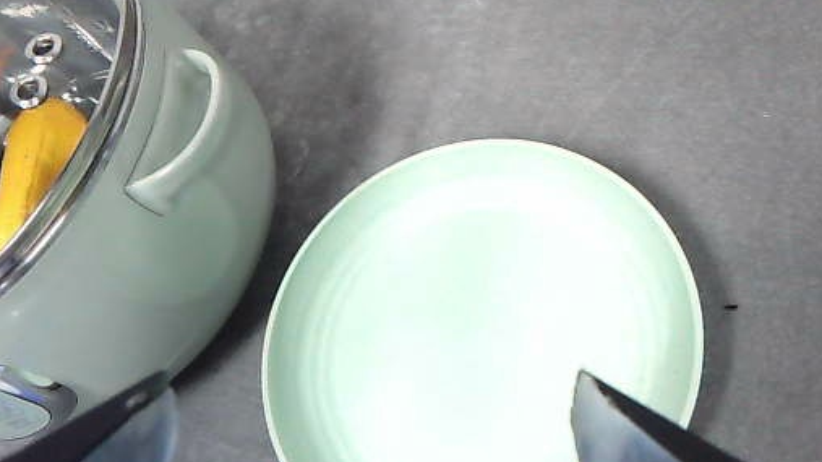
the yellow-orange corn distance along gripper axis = 269 mm.
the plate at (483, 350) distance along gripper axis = 186 mm.
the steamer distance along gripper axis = 199 mm.
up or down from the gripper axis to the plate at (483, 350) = Down.
